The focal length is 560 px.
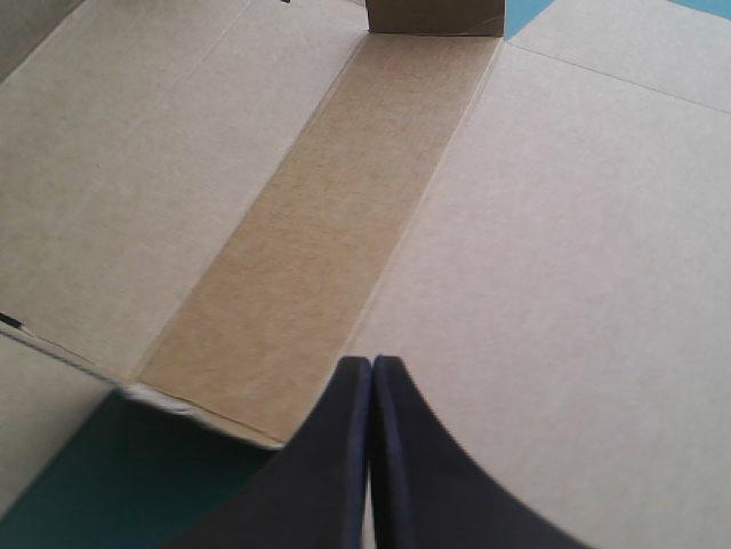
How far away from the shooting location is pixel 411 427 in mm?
89

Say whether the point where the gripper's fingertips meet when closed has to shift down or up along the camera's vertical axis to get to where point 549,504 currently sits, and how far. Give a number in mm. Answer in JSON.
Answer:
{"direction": "down", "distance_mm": 70}

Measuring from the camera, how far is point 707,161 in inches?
14.57

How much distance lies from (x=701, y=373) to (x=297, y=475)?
254mm

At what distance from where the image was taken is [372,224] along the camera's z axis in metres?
0.327

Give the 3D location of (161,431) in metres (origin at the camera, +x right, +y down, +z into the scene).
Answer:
(-0.087, 0.079, 0.245)

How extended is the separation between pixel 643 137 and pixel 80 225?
0.364 meters

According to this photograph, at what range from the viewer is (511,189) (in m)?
0.354

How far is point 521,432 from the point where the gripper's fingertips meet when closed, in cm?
14.8

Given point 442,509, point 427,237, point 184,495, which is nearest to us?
point 442,509

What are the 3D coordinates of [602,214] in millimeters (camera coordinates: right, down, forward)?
(141, -20, 337)

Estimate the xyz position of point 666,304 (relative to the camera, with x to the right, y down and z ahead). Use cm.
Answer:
(15.5, 2.9, 29.2)

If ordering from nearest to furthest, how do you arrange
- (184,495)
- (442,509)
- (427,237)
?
1. (442,509)
2. (184,495)
3. (427,237)

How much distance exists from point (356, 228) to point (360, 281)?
0.040m

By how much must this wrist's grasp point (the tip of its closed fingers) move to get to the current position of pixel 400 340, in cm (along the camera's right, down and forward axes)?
(1.6, 1.3, 15.4)

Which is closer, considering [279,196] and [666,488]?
[666,488]

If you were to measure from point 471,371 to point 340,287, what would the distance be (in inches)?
3.12

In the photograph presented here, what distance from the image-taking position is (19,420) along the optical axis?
248mm

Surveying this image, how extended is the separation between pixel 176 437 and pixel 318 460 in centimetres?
18.7

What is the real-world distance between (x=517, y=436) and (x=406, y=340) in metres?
0.066

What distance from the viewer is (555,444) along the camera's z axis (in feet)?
0.795

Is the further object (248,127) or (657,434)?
(248,127)

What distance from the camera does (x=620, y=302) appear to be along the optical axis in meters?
0.293

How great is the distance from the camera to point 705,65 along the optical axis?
451 mm

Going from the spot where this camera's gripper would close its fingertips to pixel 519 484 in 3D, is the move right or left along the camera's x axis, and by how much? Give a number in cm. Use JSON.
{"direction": "right", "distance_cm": 6.2}

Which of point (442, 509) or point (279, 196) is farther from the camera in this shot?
point (279, 196)

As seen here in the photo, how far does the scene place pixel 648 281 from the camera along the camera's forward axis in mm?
302
